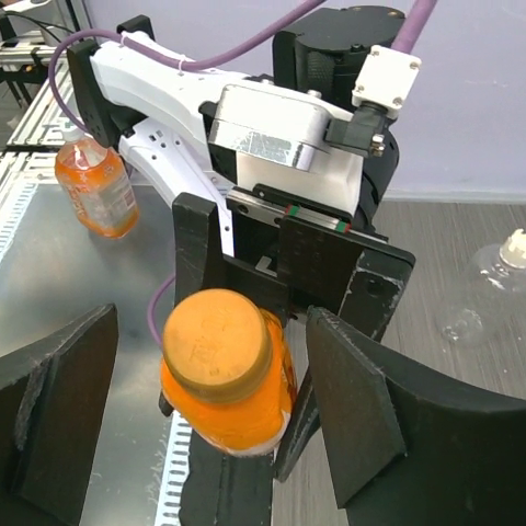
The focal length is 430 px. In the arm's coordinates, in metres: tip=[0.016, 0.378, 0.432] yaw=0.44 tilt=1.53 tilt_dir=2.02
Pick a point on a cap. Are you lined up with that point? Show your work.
Cap: pixel (524, 247)
Going straight down, the gripper lands at: (209, 317)
Gap right in the image ≈ 0.293 m
Gap up in the image ≈ 0.198 m
Image right, in the arm's axes = (cos(yaw), sin(yaw)) = (cos(0.44), sin(0.44)) = (0.905, 0.426)
Image up, in the arm's axes = (-sin(yaw), cos(yaw)) = (-0.426, 0.905)
Move = gap right × image right + gap up × image up = 0.293 × (0.905, 0.426) + 0.198 × (-0.426, 0.905) = (0.181, 0.304) m
Target = tip + move = (0.016, 0.378) + (0.181, 0.304) = (0.197, 0.682) m
Distance to move = √(0.181² + 0.304²) = 0.354 m
Lined up (within 0.02 m)? 0.354 ≥ 0.02, so no
